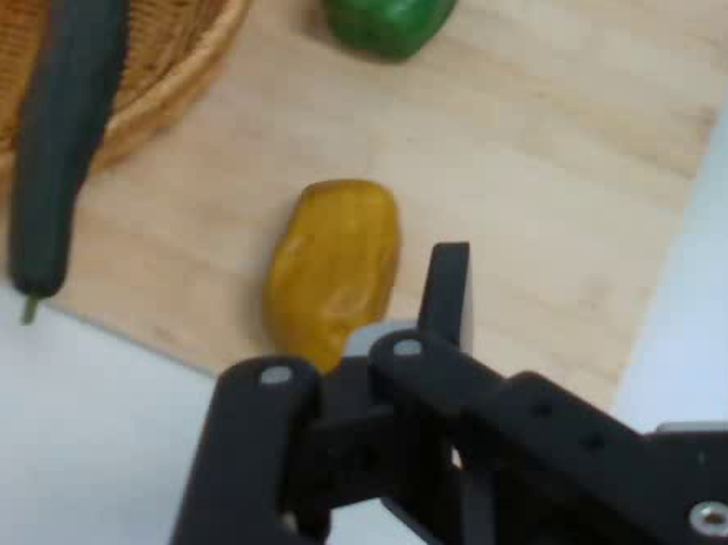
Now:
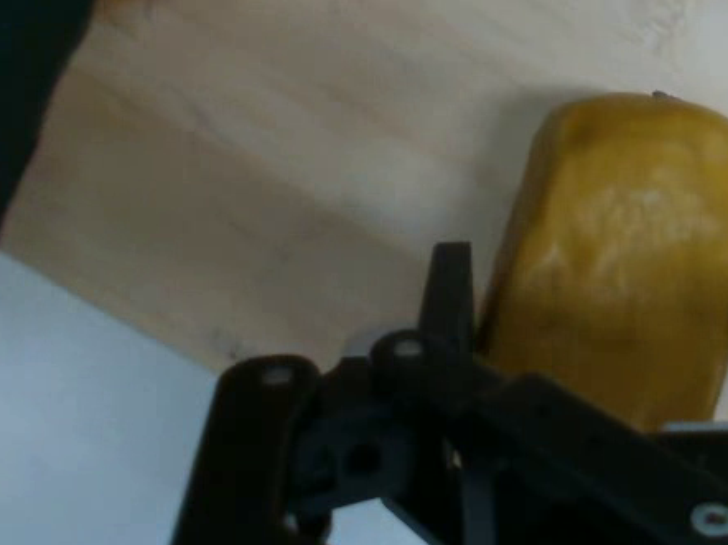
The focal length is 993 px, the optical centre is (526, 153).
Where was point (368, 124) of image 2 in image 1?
[220, 220]
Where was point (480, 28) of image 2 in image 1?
[274, 172]
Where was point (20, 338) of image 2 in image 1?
[43, 338]
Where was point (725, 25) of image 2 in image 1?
[396, 160]
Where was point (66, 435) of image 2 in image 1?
[67, 383]
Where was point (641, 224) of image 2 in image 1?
[337, 223]
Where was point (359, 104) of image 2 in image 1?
[215, 212]
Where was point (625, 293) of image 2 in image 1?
[330, 250]
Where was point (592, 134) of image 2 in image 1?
[316, 192]
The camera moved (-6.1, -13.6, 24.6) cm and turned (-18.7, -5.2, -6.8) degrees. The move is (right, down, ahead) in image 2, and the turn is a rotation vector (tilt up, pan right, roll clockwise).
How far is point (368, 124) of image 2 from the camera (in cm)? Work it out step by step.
Same point in image 1: (220, 220)
Lens distortion: small
Corrected for the turn = (220, 220) rotated by (18.7, 5.2, 6.8) degrees = (321, -140)
Disparity in y = -140 - 124 = -264 px
Pixels from centre = -140 - 153 = -293 px
Depth = (focal length × move down - pixels from centre × move ahead) / disparity = (993 × (-13.6) - (-293) × 24.6) / (-264) = (-13504.8 - (-7207.8)) / (-264) = -6297 / (-264) = 23.9 cm
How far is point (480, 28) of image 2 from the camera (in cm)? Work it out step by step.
Same point in image 1: (274, 172)
Lens distortion: small
Corrected for the turn = (274, 172) rotated by (18.7, 5.2, 6.8) degrees = (377, -185)
Disparity in y = -185 - 28 = -213 px
Pixels from centre = -185 - 153 = -338 px
Depth = (focal length × move down - pixels from centre × move ahead) / disparity = (993 × (-13.6) - (-338) × 24.6) / (-213) = (-13504.8 - (-8314.8)) / (-213) = -5190 / (-213) = 24.4 cm
